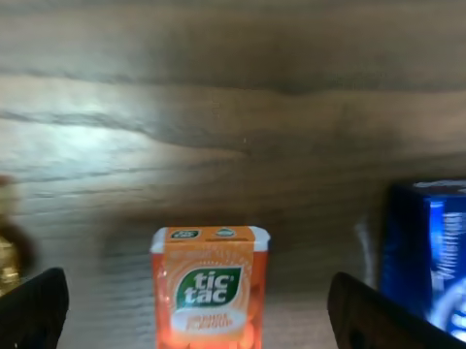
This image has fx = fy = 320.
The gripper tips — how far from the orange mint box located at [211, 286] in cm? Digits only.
0.6
